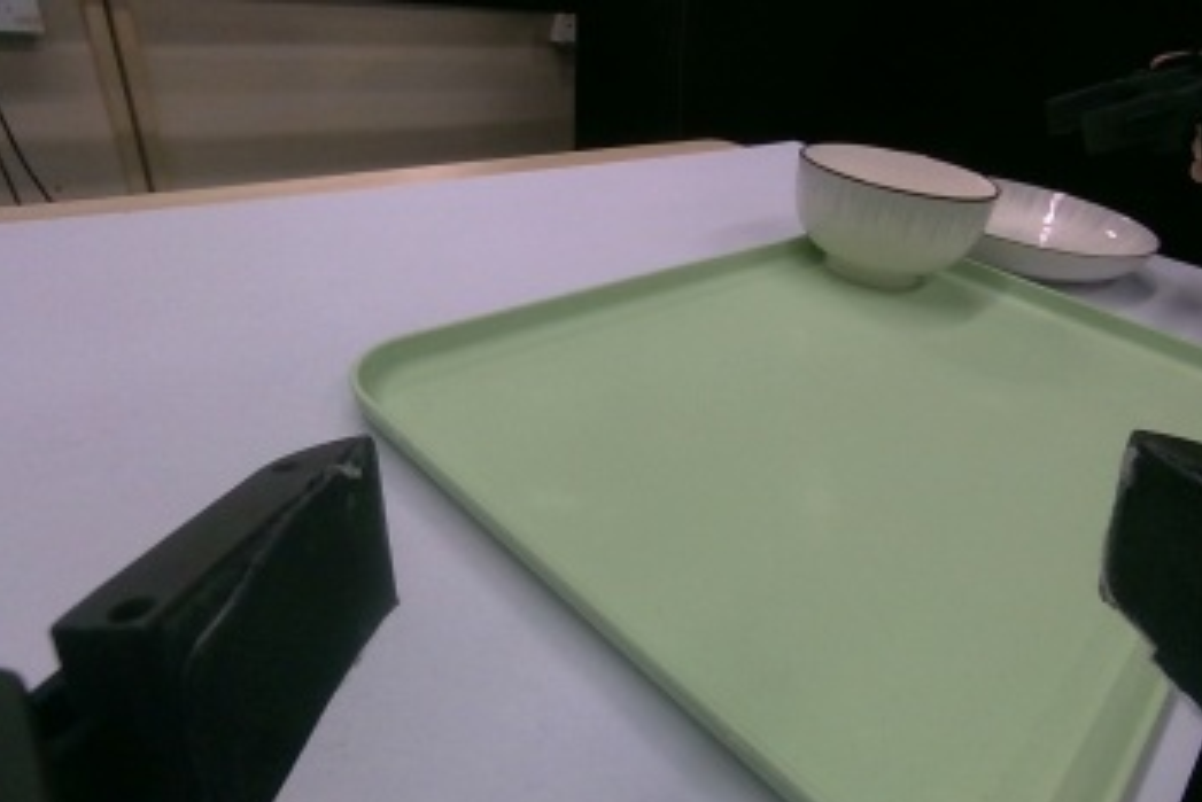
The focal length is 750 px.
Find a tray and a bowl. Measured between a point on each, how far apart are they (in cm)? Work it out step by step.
Tray: pixel (790, 459), depth ≈ 27.4 cm
Bowl: pixel (893, 204), depth ≈ 38.6 cm
Gap across the image ≈ 14.4 cm
Depth gap = 38.6 - 27.4 = 11.2 cm
Straight-line distance = √(gap across the image² + depth gap²) = √(14.4² + 11.2²) = 18.2 cm
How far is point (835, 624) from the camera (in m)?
0.209
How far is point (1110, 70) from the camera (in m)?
0.731
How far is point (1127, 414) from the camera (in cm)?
33.7
